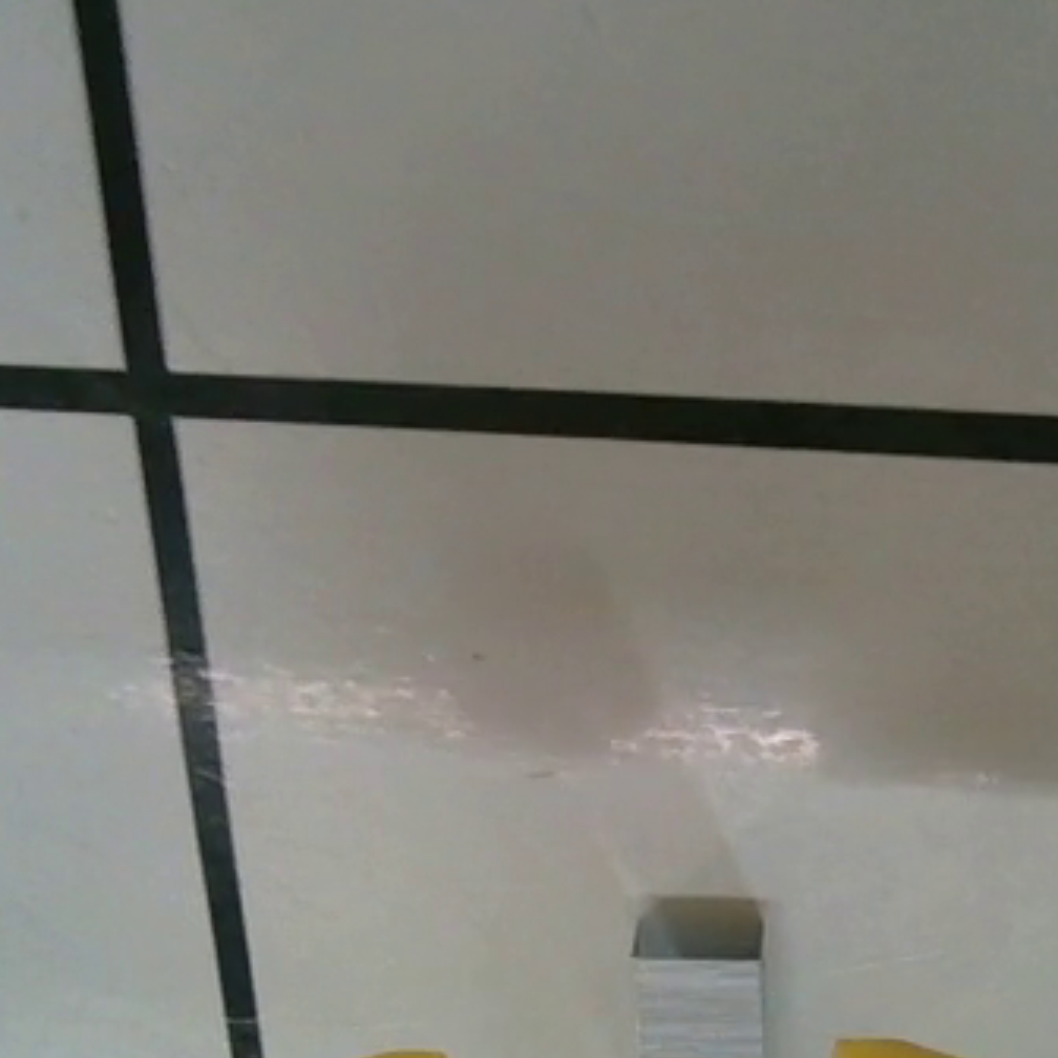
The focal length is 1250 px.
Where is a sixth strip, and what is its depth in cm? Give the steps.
Pixel: (703, 1028)
Edges: (636, 1031), (762, 1028)
Apparent size = √((762 − 636)² + (1031 − 1028)²) = 126 px
Physical size ≈ 1.3 cm
Depth = focal length × physical size / apparent size = 1250 × 1.3 / 126 = 12.9 cm
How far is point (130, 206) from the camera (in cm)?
10.0
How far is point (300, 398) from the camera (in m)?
0.105
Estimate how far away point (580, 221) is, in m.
0.096
